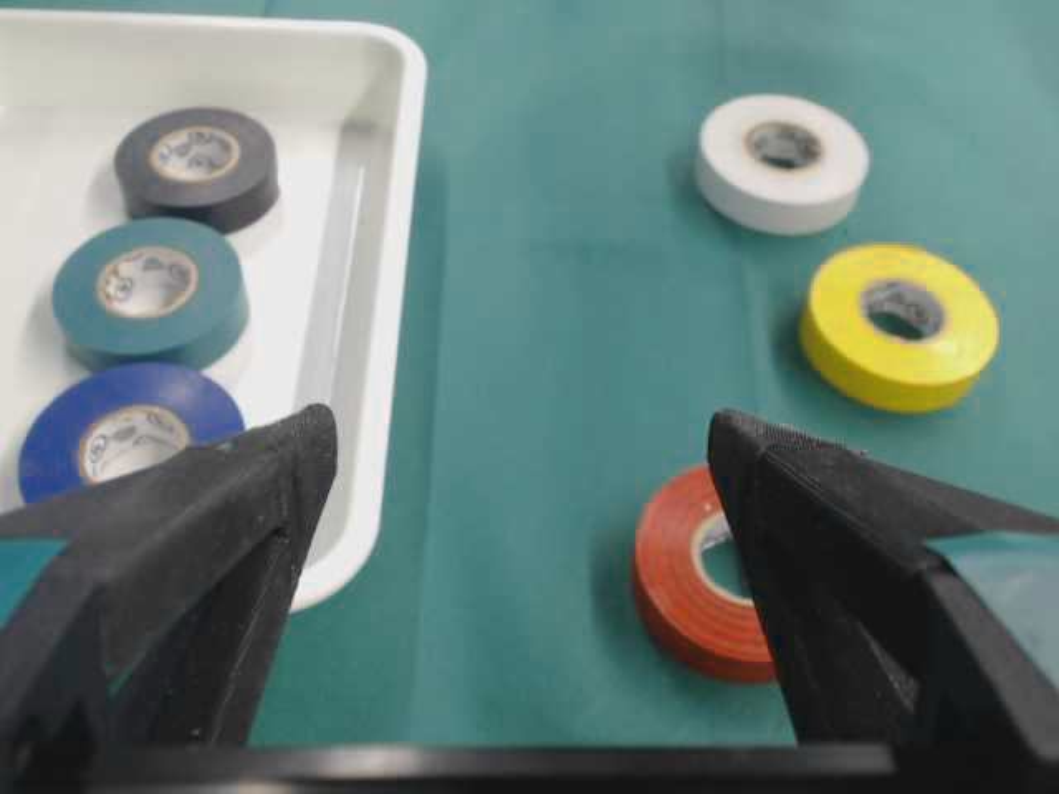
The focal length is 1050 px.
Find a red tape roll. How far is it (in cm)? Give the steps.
Location: (695, 581)
Opposite edges: (657, 491), (720, 678)
Size in pixels = sqrt((720 - 657)**2 + (678 - 491)**2) = 197 px
Physical size ~ 6.4 cm
Distance from the camera = focal length * physical size / size in pixels = 1050 * 6.4 / 197 = 34.1 cm
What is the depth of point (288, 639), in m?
0.339
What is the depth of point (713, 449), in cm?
16.4
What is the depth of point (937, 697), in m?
0.097
